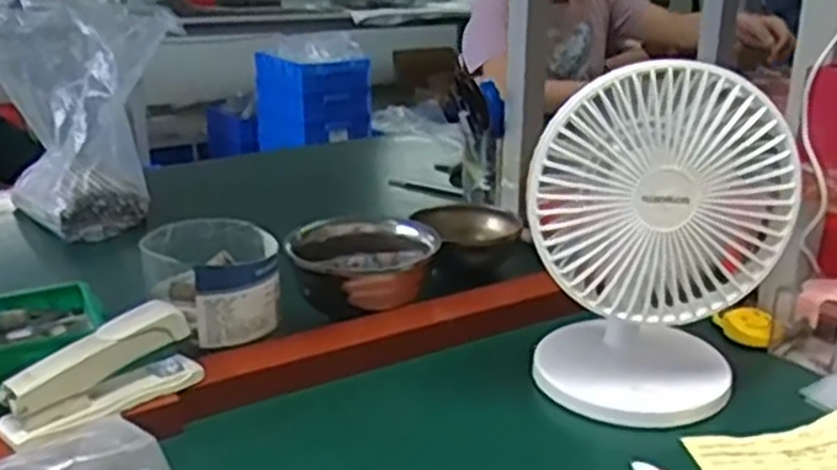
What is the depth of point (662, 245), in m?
0.509
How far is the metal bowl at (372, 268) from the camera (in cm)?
73.5
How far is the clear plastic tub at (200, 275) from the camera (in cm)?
64.6
